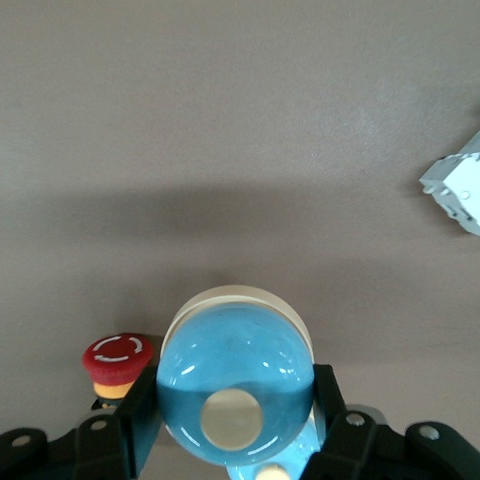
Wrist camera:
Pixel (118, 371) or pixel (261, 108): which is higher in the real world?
Pixel (118, 371)
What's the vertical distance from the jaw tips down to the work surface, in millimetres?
72 mm
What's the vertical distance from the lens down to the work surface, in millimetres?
221 mm
